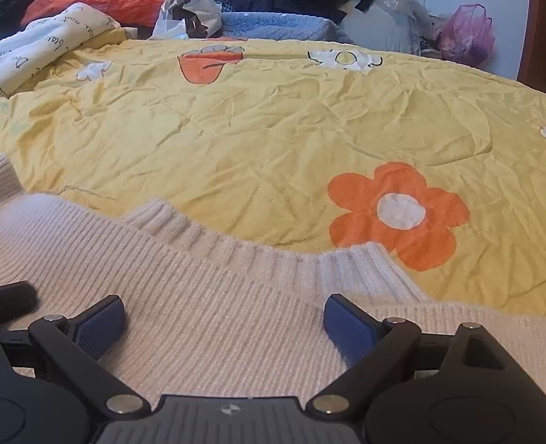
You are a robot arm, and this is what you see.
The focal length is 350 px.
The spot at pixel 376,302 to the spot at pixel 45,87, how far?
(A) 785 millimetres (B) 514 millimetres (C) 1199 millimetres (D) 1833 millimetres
(B)
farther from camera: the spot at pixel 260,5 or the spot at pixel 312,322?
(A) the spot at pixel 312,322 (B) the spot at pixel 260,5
(B)
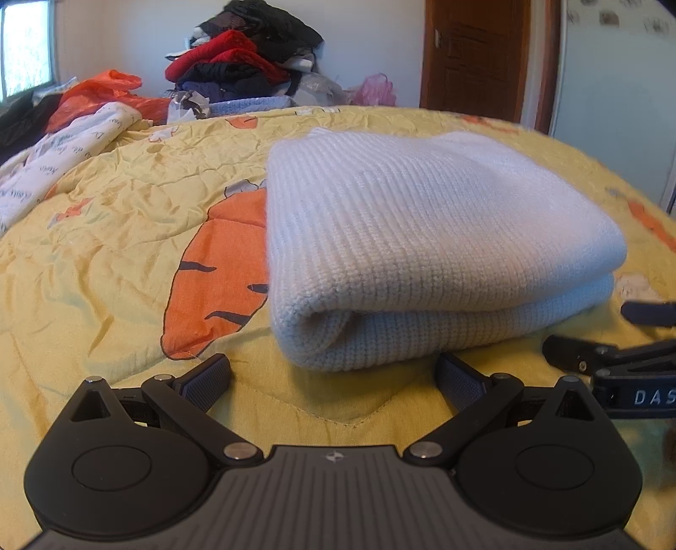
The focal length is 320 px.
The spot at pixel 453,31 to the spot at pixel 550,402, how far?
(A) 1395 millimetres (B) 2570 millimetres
(B)
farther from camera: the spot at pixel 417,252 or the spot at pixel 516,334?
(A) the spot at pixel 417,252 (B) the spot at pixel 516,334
(B)
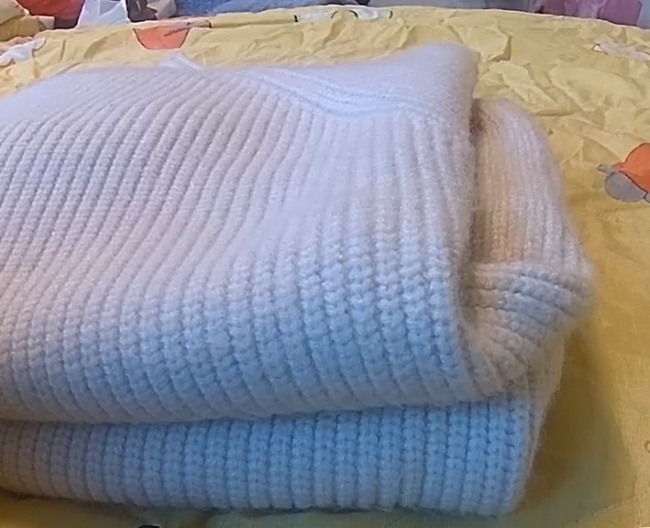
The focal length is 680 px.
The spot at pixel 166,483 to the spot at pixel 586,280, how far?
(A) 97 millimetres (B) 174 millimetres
(A)
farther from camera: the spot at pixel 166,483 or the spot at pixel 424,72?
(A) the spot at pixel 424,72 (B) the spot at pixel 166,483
(A)
